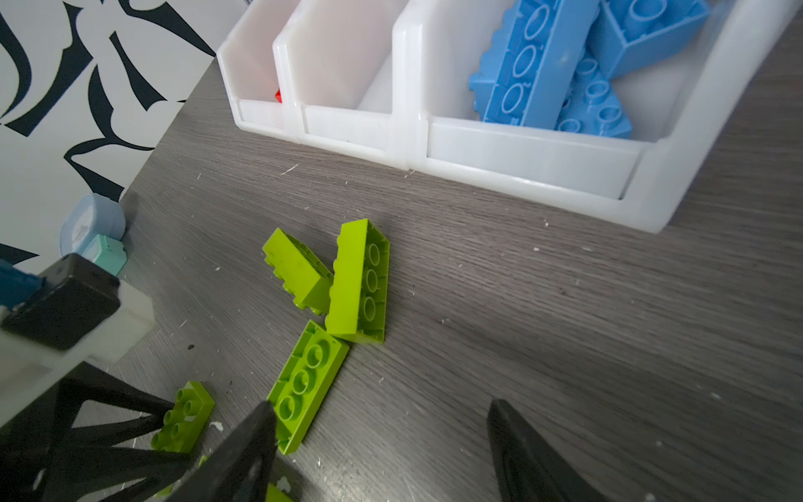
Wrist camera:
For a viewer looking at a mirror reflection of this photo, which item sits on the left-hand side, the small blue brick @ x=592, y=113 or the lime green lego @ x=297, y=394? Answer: The small blue brick.
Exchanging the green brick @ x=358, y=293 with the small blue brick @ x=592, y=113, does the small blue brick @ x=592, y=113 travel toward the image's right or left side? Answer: Left.
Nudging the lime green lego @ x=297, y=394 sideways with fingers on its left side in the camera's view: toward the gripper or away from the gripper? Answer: Toward the gripper.
